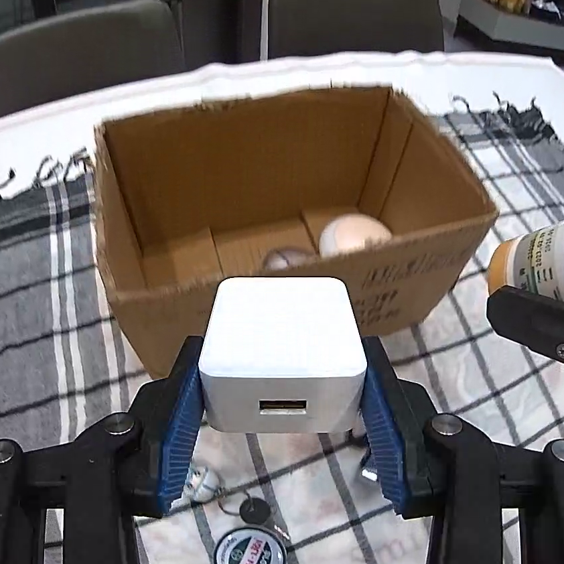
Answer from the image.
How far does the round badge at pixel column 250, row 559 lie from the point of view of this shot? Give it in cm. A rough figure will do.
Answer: 22cm from the camera.
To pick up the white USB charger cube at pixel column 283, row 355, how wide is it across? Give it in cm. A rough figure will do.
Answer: Close to 4cm.
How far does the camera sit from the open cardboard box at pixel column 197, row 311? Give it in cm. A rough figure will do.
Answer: 21cm.
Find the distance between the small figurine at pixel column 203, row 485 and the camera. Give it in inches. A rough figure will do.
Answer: The depth is 9in.
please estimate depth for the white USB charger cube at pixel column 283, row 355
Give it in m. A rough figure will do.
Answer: The white USB charger cube at pixel column 283, row 355 sits about 0.10m away.
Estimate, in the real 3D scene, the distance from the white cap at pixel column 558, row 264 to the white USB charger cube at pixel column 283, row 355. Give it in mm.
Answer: It's about 94mm.
